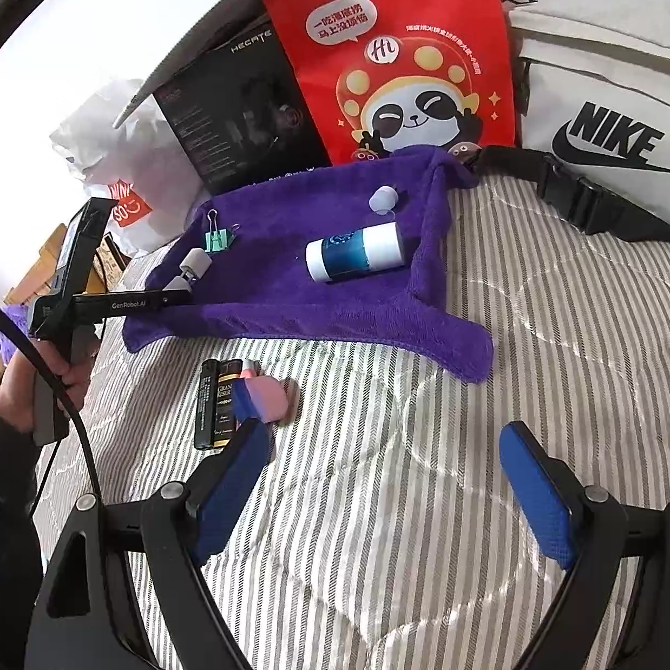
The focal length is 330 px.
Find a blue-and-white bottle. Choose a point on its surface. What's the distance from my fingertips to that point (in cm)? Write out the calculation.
Where the fingertips would meet: at (387, 426), depth: about 12.9 cm
Blue-and-white bottle: at (355, 250), depth: about 24.9 cm
Forward = object depth - fingertip depth = 24.9 - 12.9 = 12.0 cm
Right of the fingertips: about -2.4 cm
Down from the fingertips: about -10.1 cm
Distance = sqrt(forward^2 + right^2 + down^2) = sqrt(12.0^2 + (-2.4)^2 + (-10.1)^2) = 15.9 cm
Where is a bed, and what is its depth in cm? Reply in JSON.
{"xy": [595, 373], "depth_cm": 18.1}
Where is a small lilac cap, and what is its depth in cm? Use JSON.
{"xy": [383, 197], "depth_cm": 30.4}
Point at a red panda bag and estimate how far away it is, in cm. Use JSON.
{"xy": [405, 69], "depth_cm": 26.0}
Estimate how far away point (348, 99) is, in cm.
29.7
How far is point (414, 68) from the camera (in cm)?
25.7
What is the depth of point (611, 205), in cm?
21.9
